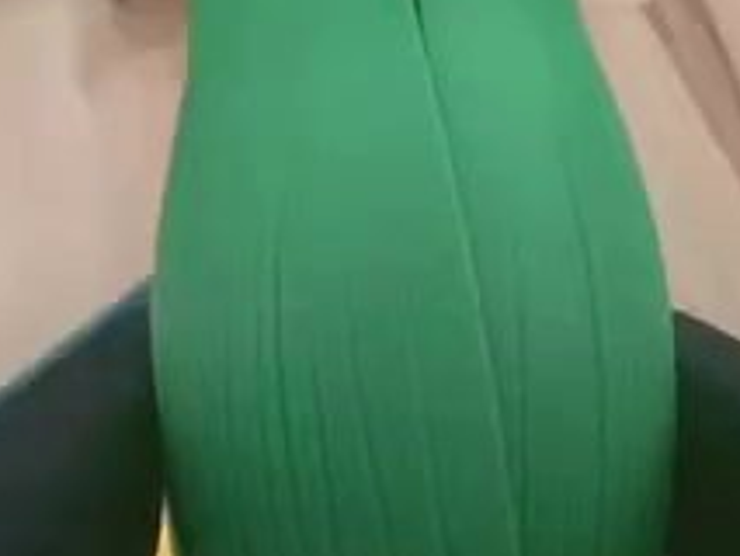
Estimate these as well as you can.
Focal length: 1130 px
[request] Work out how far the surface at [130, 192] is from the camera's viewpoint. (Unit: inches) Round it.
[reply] 13in
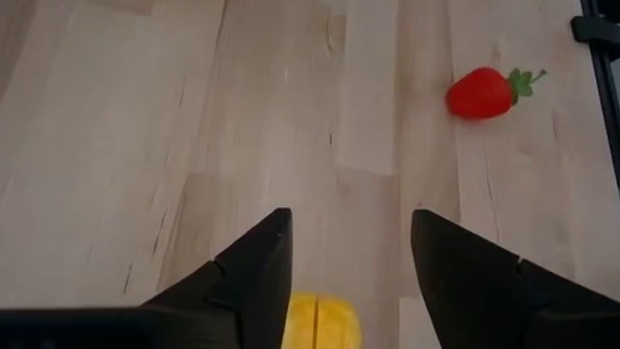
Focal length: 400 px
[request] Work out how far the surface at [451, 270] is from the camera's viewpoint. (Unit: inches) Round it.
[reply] 3in
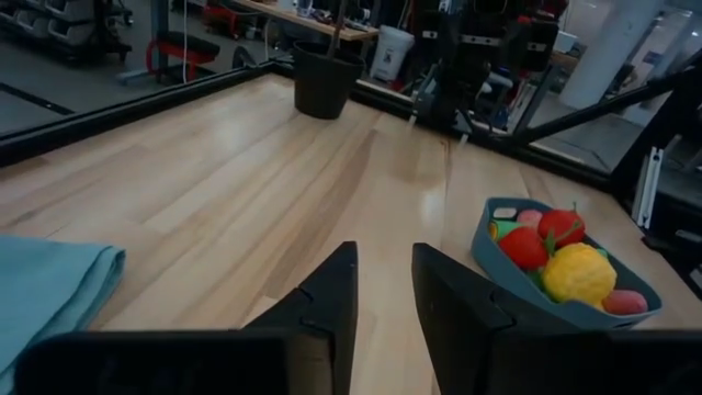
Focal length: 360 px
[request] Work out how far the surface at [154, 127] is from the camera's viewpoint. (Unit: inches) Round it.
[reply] 17in
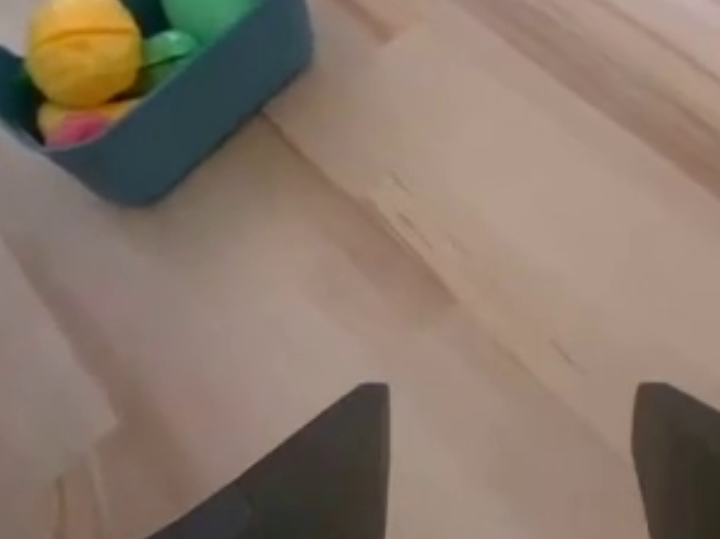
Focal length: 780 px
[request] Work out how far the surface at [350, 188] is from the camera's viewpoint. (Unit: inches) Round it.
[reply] 15in
